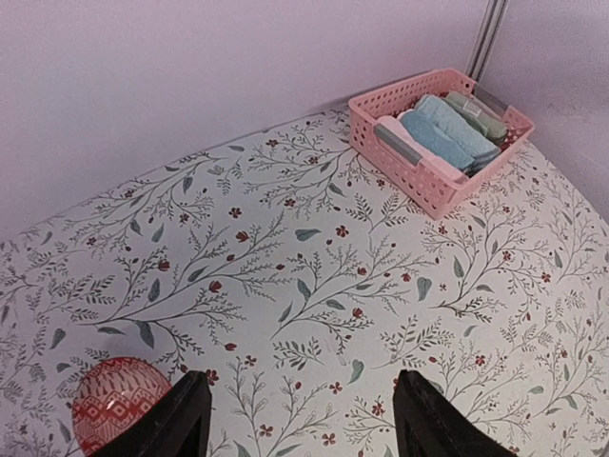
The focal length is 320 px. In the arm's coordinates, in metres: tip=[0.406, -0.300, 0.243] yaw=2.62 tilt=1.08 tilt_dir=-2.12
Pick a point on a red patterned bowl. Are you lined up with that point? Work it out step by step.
Red patterned bowl: at (121, 387)
Where the gripper would land if it went straight down: (292, 416)
Offset right in the picture ≈ -0.173 m
Offset up in the picture ≈ 0.009 m
Picture right, in the arm's axes = (cos(yaw), sin(yaw)) = (cos(2.62), sin(2.62)) = (-0.867, 0.498)
Picture up, in the arm's axes = (-sin(yaw), cos(yaw)) = (-0.498, -0.867)
Move = offset right × picture right + offset up × picture up = -0.173 × (-0.867, 0.498) + 0.009 × (-0.498, -0.867) = (0.146, -0.094) m
New position = tip + move = (0.406, -0.300) + (0.146, -0.094) = (0.552, -0.394) m
Distance to move = √(0.146² + (-0.094)²) = 0.174 m
Lined up (within 0.02 m)? 0.174 ≥ 0.02, so no
